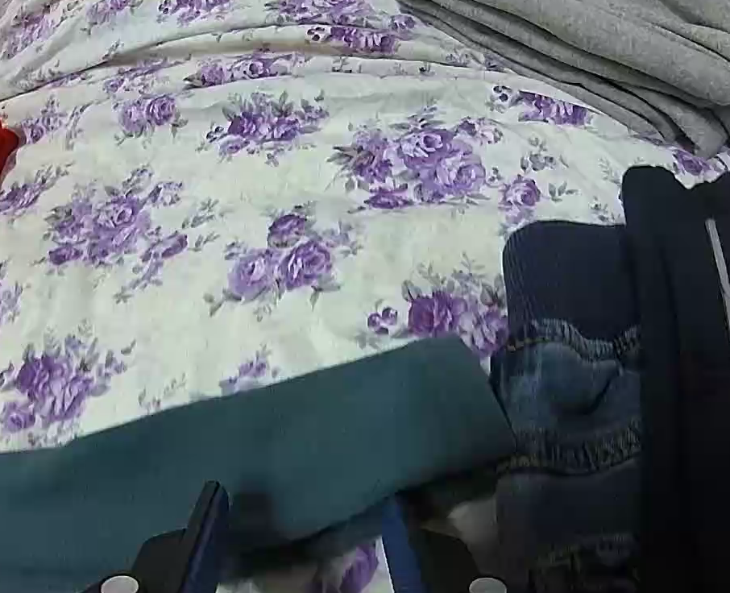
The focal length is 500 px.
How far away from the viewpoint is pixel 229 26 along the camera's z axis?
0.935 ft

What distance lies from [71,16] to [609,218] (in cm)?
39.6

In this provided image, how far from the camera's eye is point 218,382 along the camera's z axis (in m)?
0.159

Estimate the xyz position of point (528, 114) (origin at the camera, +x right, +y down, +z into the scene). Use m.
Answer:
(0.086, -0.096, 0.237)

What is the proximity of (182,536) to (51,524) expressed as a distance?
6.8 centimetres

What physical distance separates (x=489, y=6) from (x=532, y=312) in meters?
0.217

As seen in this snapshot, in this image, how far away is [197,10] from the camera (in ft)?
0.943

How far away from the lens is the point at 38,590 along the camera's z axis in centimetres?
10.9

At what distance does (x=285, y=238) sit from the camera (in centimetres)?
20.0

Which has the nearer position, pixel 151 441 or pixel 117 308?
pixel 151 441

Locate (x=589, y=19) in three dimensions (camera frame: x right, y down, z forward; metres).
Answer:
(0.127, -0.158, 0.226)

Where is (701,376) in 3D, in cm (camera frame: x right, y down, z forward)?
(7.9, 1.5, 9.5)

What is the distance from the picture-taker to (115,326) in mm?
180

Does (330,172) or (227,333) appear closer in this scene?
(227,333)

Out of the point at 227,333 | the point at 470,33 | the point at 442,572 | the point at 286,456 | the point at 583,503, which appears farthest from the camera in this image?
the point at 470,33

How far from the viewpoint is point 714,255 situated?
0.324ft

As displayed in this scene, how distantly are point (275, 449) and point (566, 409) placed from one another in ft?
0.257

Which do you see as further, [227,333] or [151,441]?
[227,333]

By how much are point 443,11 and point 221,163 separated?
0.171 meters

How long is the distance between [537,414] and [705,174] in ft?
0.627

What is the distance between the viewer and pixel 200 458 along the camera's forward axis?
128mm

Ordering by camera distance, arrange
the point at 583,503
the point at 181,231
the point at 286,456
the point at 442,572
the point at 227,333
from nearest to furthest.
the point at 442,572 → the point at 583,503 → the point at 286,456 → the point at 227,333 → the point at 181,231

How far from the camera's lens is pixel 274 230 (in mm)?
204
